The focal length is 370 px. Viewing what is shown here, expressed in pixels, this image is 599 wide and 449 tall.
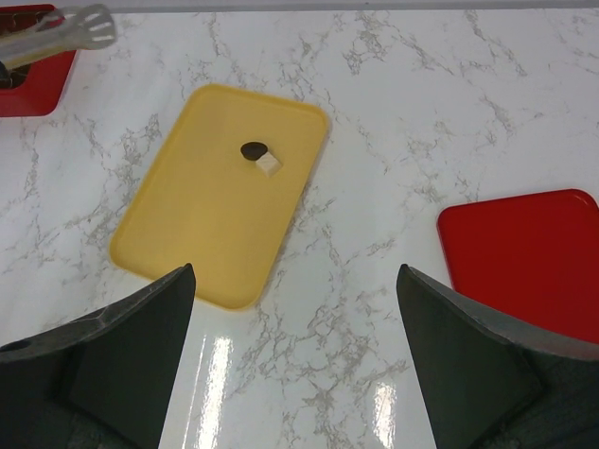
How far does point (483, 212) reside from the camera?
44.6 centimetres

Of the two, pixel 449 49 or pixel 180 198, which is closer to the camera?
pixel 180 198

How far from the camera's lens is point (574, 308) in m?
0.397

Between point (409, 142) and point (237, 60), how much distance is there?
1.010ft

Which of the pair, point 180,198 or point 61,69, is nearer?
point 180,198

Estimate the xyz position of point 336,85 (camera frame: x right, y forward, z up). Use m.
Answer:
(0.055, 0.553, 0.209)

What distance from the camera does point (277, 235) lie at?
0.472m

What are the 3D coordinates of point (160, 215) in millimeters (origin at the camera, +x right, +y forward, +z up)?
(-190, 503, 13)

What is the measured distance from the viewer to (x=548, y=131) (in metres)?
0.486

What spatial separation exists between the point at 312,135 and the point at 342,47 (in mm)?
171

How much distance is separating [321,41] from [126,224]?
0.410m

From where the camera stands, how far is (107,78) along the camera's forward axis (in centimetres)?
61.5

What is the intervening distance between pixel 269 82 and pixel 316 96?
81mm

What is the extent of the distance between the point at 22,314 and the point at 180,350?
1.563 feet

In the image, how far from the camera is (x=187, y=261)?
1.554ft

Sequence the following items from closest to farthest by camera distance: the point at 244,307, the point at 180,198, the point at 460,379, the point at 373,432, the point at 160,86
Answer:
the point at 460,379 < the point at 373,432 < the point at 244,307 < the point at 180,198 < the point at 160,86

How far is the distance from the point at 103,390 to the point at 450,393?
0.282ft

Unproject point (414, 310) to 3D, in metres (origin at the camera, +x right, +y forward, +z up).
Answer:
(0.040, 0.127, -0.030)

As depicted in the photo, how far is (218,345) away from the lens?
0.434 m

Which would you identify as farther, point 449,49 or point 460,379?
point 449,49

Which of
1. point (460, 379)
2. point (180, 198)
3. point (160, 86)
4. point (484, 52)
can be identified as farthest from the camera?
point (160, 86)

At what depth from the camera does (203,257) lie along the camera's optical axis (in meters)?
0.474

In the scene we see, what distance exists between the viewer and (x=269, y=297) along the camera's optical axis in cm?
44.8
